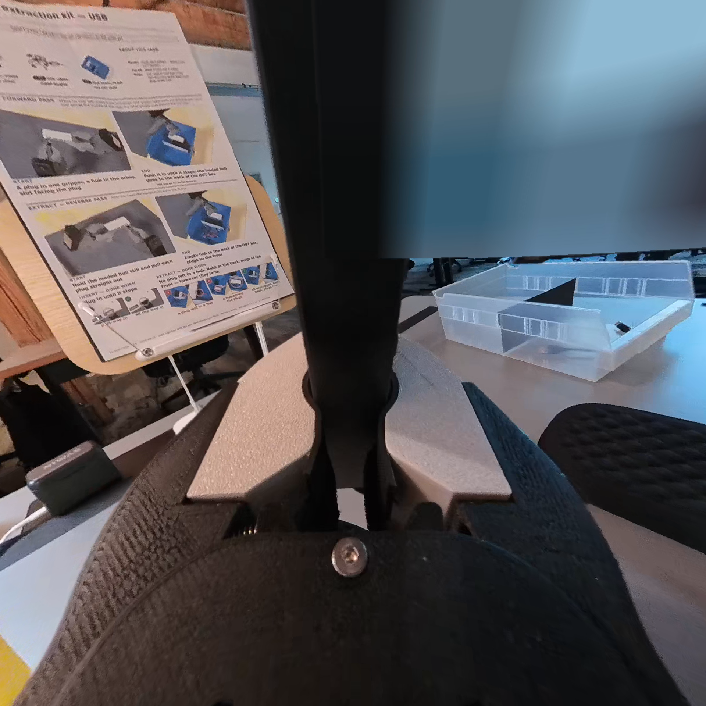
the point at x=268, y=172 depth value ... 183.2 inches.
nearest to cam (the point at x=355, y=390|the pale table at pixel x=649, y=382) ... The point at x=355, y=390.
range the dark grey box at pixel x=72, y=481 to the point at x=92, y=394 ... 92.2 inches.
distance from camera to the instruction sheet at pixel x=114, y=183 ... 15.5 inches.
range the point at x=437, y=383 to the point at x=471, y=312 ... 17.8 inches.
